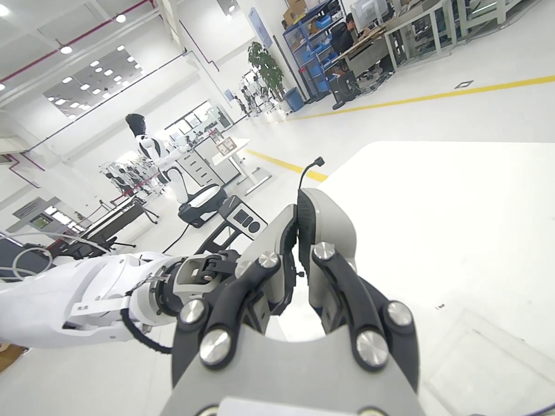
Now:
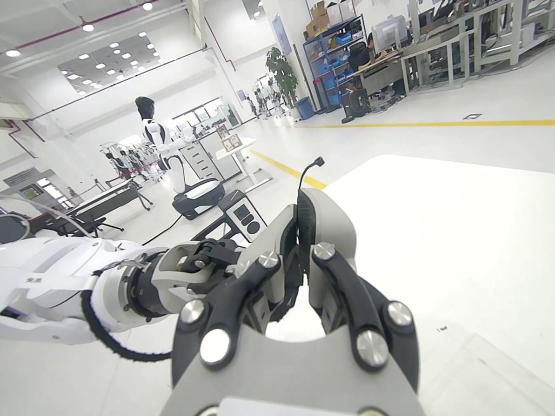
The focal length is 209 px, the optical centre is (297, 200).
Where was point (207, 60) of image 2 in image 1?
[189, 64]
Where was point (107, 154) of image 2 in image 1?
[107, 174]
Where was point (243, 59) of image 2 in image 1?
[225, 57]
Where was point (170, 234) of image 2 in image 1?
[181, 244]
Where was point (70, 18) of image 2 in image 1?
[47, 43]
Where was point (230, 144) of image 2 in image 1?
[224, 148]
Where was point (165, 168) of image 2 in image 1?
[165, 181]
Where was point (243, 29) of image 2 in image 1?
[220, 26]
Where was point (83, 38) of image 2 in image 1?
[64, 61]
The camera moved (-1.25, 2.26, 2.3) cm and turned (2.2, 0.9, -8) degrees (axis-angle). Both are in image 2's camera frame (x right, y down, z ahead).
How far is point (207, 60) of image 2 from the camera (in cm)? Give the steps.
Same point in image 1: (189, 64)
Lens distortion: small
With the camera's turn undone = (189, 64) rotated by (-2.2, -0.9, 8) degrees = (207, 61)
Parallax in y = 61 - 60 = 1 px, too small to triangulate
Depth ≈ 555.9 cm
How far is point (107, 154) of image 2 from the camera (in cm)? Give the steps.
Same point in image 1: (107, 174)
Lens distortion: small
With the camera's turn undone = (107, 174) rotated by (-2.2, -0.9, 8) degrees = (107, 155)
Parallax in y = 155 - 154 = 1 px, too small to triangulate
Depth ≈ 501.7 cm
